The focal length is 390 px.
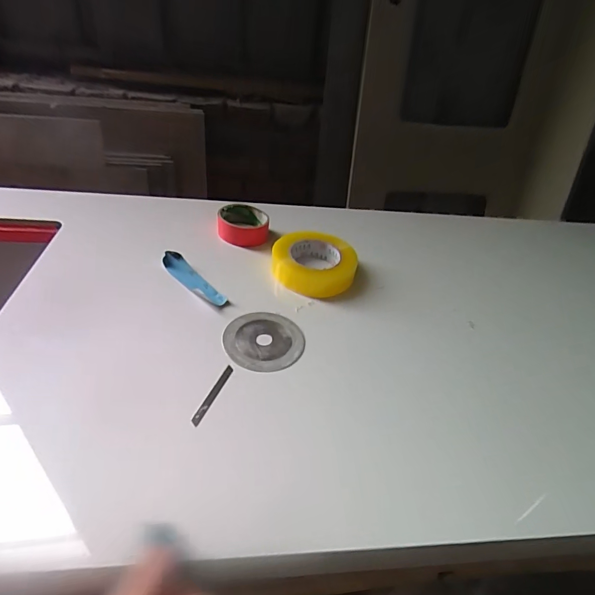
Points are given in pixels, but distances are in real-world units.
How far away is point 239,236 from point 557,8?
49.74 inches

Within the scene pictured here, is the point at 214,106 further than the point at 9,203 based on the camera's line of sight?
Yes

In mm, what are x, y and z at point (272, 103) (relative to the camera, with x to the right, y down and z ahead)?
(-71, -557, 1131)

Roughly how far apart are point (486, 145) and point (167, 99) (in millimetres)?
1160

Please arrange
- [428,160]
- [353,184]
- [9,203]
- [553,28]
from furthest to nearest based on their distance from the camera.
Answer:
1. [353,184]
2. [428,160]
3. [553,28]
4. [9,203]

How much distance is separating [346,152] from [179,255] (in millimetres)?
1383

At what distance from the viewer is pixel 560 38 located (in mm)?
1217

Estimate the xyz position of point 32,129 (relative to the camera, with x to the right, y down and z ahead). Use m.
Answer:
(-0.623, -0.395, 0.925)

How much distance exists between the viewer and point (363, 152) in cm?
172.6

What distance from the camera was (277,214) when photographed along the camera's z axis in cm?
79.2

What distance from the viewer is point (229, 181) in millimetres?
1204

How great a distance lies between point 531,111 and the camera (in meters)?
1.369

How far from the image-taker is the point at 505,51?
1.320m

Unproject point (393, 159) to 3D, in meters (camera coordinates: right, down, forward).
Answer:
(0.405, -0.581, 1.662)

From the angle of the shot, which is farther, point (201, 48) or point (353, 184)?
point (353, 184)

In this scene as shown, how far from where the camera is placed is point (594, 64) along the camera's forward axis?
1.168 m

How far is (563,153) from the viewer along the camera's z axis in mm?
1279

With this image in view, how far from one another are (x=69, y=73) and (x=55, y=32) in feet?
0.741

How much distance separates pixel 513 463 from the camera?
66.0cm

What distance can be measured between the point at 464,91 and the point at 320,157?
67.4cm

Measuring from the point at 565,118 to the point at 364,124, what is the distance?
0.705 metres

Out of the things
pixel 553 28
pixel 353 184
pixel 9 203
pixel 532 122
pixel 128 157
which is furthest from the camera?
pixel 353 184

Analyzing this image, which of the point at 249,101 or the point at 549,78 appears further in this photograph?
the point at 549,78
